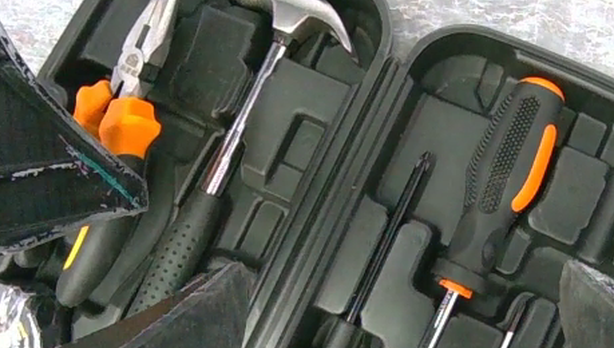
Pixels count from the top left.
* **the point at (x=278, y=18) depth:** 279 mm
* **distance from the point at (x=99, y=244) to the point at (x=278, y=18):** 132 mm
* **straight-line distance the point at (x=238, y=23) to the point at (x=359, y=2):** 57 mm
